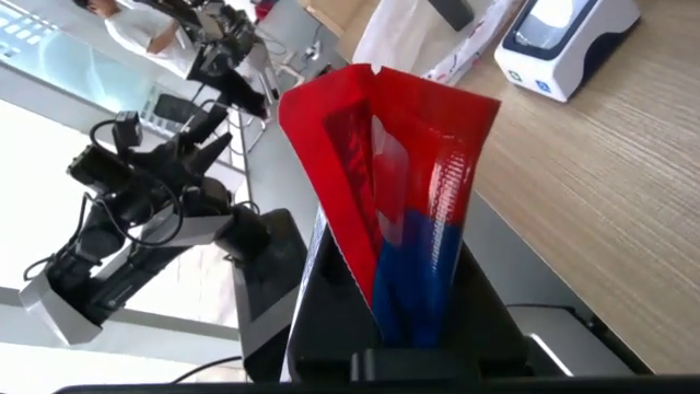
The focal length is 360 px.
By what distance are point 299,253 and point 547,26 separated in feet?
1.50

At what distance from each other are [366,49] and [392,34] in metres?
0.05

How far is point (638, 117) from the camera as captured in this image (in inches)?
13.33

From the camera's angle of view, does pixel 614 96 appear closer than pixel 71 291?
Yes

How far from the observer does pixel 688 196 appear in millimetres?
284

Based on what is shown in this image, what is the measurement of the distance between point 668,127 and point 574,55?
0.11 meters

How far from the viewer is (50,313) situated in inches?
21.67

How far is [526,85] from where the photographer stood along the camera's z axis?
425mm

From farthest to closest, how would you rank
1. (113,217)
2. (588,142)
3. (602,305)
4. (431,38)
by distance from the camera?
(431,38)
(113,217)
(588,142)
(602,305)

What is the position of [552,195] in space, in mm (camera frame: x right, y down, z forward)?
(213, 1, 368)

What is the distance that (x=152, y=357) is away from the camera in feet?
6.72

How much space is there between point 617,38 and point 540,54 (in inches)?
3.02

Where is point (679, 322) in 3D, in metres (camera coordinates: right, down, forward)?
(0.243, 0.094, 0.257)

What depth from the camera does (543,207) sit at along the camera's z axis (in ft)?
1.21

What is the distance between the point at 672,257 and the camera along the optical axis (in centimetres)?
27.6

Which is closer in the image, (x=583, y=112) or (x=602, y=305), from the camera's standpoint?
(x=602, y=305)

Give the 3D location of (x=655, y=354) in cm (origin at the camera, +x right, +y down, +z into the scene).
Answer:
(22.7, 11.8, 25.9)

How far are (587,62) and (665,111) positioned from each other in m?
0.09

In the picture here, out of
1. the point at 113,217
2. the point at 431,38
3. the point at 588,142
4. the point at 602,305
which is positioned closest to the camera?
the point at 602,305

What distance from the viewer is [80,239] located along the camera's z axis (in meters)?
0.52

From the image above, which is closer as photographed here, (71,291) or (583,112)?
(583,112)

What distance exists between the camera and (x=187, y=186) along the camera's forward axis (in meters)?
0.53

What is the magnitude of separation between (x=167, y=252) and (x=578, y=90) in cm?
61.8
